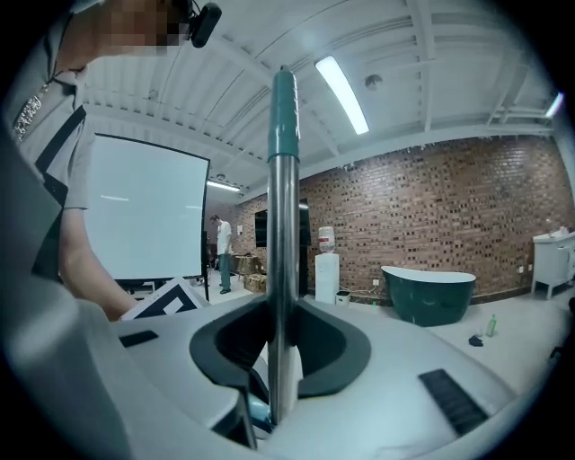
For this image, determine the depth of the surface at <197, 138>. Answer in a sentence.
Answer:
The surface at <197, 138> sits about 178cm away.
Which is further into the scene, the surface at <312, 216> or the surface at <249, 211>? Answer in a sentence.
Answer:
The more distant is the surface at <249, 211>.
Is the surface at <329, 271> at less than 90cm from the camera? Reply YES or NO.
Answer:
NO.
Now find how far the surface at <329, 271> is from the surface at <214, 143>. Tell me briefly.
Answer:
roughly 284cm
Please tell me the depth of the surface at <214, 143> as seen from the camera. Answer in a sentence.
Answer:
I'd estimate 199cm.
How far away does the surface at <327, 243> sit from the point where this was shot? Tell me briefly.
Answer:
Roughly 202cm.
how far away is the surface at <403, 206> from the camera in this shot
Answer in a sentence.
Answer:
I'd say 156cm.
